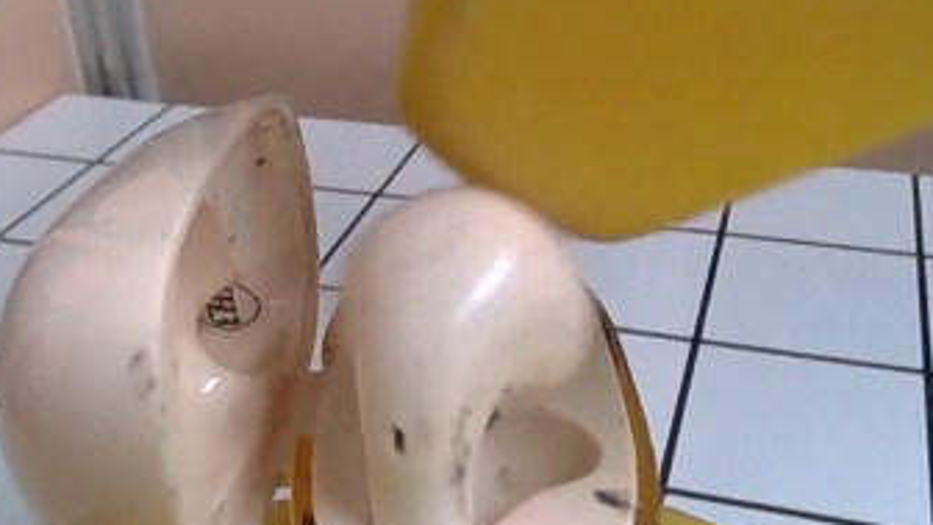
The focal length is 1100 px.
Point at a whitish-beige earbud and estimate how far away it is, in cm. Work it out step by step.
Pixel: (465, 306)
Opposite edges: (367, 468), (528, 212)
Size in pixels = sqrt((528 - 367)^2 + (468 - 212)^2) = 302 px
Actual size ≈ 1.8 cm
Depth = focal length * actual size / size in pixels = 1100 * 1.8 / 302 = 6.6 cm
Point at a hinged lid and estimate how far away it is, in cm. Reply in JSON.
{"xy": [156, 326], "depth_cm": 5.6}
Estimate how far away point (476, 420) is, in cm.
6.1
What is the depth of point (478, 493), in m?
0.063
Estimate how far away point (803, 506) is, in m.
0.412
